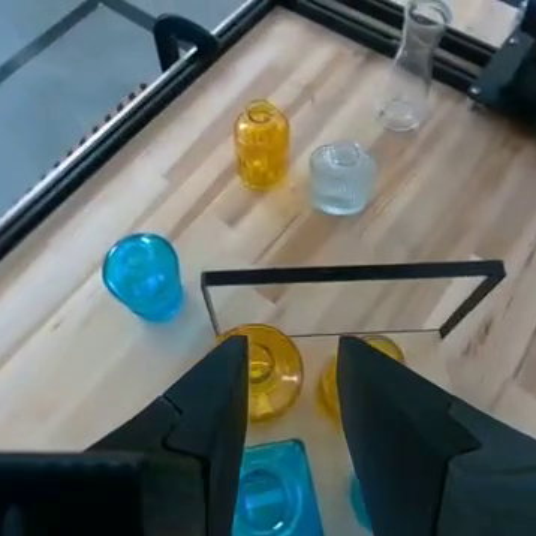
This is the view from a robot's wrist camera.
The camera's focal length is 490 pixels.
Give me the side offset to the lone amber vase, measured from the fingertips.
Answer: left by 0.7 cm
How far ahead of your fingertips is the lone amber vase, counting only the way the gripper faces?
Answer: 42.2 cm
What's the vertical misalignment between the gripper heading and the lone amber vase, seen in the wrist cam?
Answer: up by 1.1 cm
